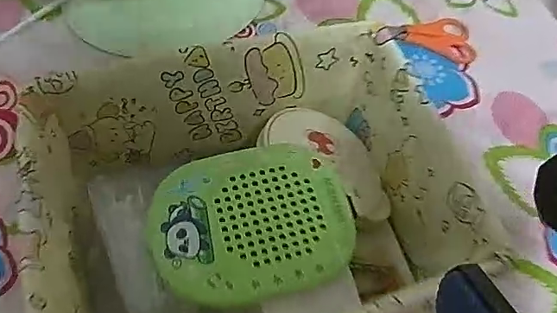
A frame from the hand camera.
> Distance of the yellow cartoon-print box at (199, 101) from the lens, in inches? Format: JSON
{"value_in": 11.2}
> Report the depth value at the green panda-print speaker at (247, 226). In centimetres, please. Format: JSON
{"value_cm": 23.1}
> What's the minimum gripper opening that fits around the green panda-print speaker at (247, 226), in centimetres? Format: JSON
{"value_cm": 9.2}
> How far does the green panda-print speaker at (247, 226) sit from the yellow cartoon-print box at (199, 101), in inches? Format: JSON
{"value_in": 3.2}
